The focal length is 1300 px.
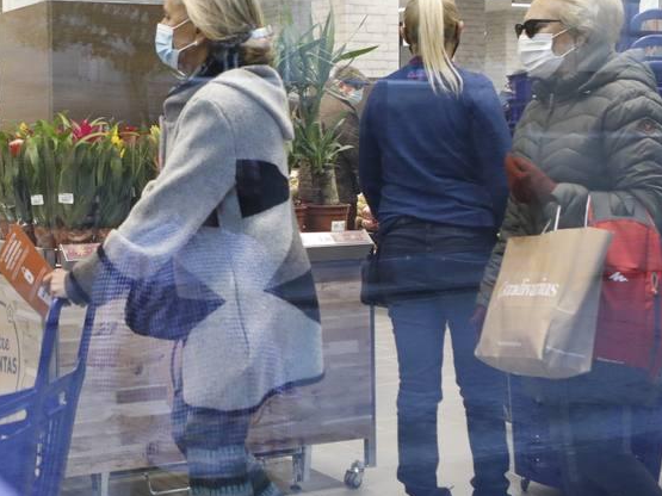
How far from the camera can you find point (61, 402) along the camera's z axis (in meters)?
2.30

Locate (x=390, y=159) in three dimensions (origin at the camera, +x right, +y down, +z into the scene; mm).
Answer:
(165, -255, 3776)

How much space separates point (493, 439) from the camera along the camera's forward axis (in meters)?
3.97

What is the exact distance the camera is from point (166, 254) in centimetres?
275

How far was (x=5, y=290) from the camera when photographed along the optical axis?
3.91 m

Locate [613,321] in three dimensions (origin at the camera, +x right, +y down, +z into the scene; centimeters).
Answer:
(68, 18, 333)

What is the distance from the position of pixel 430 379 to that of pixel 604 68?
1024 millimetres

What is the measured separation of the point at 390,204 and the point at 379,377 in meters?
1.65

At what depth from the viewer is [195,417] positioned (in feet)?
9.44

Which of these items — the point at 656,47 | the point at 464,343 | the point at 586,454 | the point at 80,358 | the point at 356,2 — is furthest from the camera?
the point at 356,2

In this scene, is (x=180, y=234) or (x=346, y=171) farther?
(x=346, y=171)

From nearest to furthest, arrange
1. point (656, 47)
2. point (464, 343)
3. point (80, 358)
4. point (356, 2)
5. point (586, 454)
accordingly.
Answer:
1. point (80, 358)
2. point (586, 454)
3. point (464, 343)
4. point (656, 47)
5. point (356, 2)

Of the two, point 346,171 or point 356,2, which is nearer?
point 346,171

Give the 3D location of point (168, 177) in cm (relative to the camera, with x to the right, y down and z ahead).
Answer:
(-34, -15, 274)

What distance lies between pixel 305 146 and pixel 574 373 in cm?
135

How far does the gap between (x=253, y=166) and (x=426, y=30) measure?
1123mm

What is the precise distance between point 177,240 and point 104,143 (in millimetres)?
1348

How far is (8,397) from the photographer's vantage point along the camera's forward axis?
2.17 metres

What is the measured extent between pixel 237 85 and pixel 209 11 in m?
0.19

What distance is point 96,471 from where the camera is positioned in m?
3.78

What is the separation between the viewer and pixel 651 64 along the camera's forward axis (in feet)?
14.4

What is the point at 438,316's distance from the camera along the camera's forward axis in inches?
152

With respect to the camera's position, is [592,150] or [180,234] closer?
[180,234]
